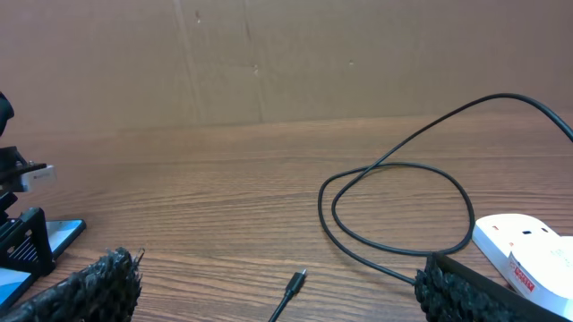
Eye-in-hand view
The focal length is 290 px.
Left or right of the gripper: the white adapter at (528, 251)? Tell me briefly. To center on the white adapter at (528, 251), the arm must translate right.
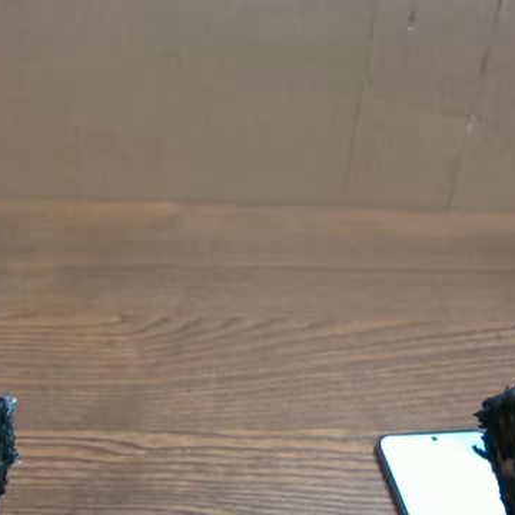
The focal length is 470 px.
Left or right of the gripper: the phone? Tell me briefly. To center on the phone, the arm must translate right.
